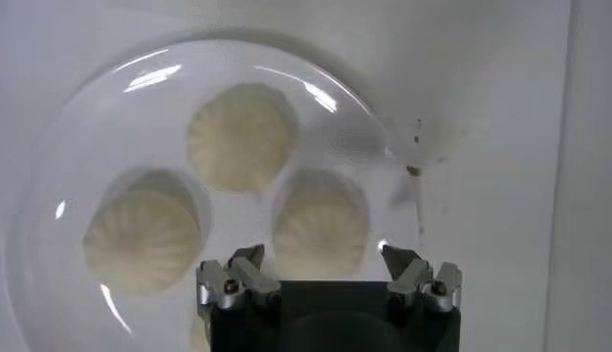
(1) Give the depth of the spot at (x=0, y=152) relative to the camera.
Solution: 0.244 meters.
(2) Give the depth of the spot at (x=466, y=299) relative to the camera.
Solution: 0.288 meters.
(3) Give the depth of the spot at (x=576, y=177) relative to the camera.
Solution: 0.295 meters.
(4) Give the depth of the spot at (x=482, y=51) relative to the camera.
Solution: 0.286 meters.
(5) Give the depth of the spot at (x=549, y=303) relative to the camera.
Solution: 0.299 meters.
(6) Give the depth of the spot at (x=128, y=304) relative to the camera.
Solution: 0.250 meters.
